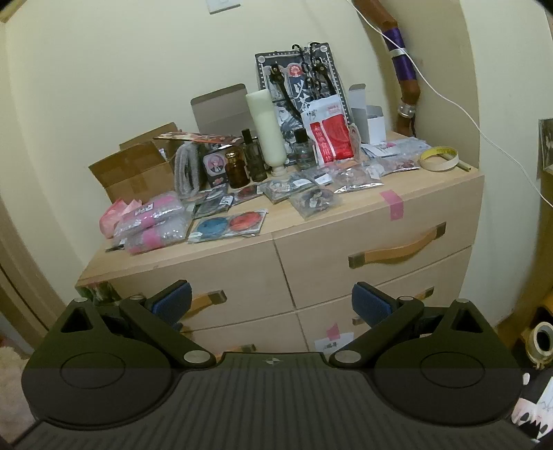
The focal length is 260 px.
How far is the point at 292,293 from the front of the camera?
16.87 inches

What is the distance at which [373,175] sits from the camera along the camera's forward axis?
44.9 centimetres

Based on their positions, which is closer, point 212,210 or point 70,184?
point 212,210

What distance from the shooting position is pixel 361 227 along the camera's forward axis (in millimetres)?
383

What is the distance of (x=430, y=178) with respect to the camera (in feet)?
1.315

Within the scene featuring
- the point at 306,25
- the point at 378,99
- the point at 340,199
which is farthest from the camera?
the point at 378,99

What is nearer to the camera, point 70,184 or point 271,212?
point 271,212

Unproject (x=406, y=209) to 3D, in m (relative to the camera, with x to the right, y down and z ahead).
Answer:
(0.211, -0.030, 0.381)

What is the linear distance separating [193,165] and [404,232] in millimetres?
414

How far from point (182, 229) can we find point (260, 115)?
24.3 cm

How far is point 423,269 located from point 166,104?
2.276 feet

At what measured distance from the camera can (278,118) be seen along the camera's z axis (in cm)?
47.3

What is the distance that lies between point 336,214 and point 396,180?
15.0 cm

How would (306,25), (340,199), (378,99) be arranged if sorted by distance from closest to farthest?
(340,199) < (306,25) < (378,99)

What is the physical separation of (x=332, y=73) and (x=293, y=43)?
14.9 centimetres

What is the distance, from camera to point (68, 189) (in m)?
0.612

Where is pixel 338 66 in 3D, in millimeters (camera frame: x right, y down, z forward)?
(157, -403, 543)

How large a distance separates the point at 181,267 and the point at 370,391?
1.218ft

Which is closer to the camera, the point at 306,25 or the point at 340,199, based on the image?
the point at 340,199

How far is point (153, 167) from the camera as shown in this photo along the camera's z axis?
47.5cm

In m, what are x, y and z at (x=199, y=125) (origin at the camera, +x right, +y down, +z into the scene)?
(-0.188, -0.254, 0.582)

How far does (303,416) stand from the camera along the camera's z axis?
0.040 m

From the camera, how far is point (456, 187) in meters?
0.370
